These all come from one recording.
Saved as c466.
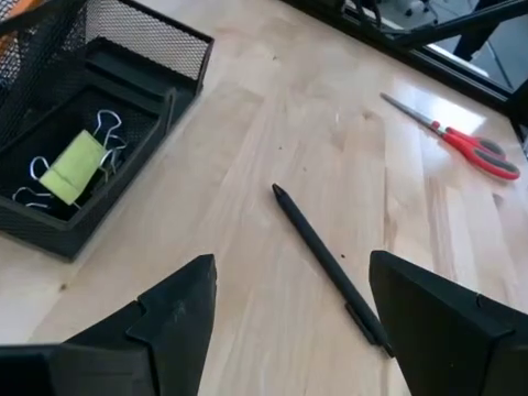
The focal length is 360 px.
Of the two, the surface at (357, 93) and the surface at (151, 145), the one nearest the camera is the surface at (151, 145).
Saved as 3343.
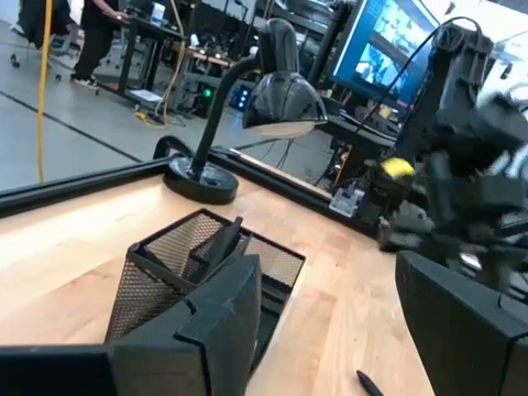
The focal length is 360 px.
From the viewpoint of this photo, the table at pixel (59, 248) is 0.363 m away.
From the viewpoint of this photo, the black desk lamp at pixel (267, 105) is 0.503 m away.
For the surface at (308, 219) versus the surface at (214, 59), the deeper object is the surface at (214, 59).
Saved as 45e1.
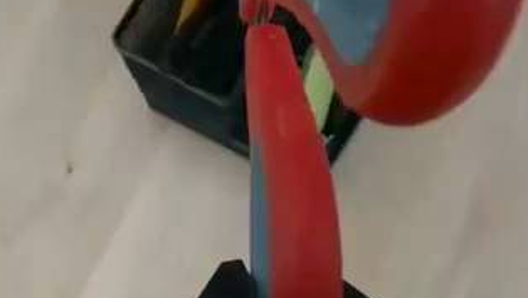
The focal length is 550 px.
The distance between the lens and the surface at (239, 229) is 0.296 m.
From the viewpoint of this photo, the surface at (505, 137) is 0.314 m away.
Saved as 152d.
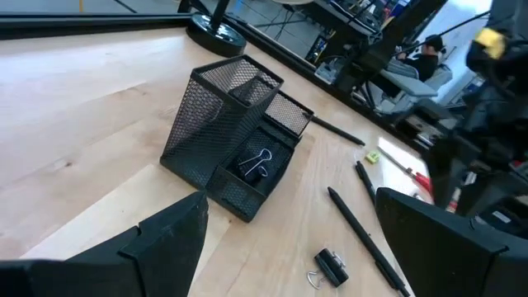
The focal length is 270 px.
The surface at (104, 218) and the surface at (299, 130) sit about 0.282 m from each other.
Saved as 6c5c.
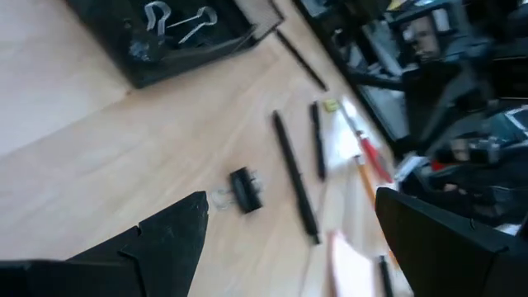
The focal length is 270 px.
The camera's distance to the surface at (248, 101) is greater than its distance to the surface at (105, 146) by 0.129 m.
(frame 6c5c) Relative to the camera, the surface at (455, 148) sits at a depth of 0.296 m.
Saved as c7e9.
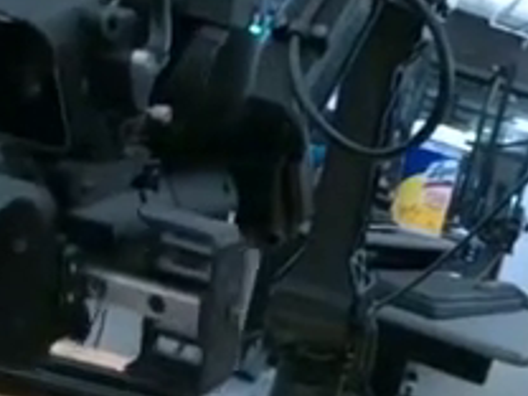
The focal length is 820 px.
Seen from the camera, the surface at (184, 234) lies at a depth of 0.268 m.
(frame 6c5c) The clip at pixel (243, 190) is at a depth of 0.197 m.
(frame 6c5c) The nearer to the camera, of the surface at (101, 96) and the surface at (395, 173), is the surface at (101, 96).
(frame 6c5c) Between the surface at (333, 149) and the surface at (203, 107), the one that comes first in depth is the surface at (203, 107).
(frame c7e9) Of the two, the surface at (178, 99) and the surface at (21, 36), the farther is the surface at (178, 99).
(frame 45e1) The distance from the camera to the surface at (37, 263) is 0.286 m.
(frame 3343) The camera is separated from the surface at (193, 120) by 4.486 m.
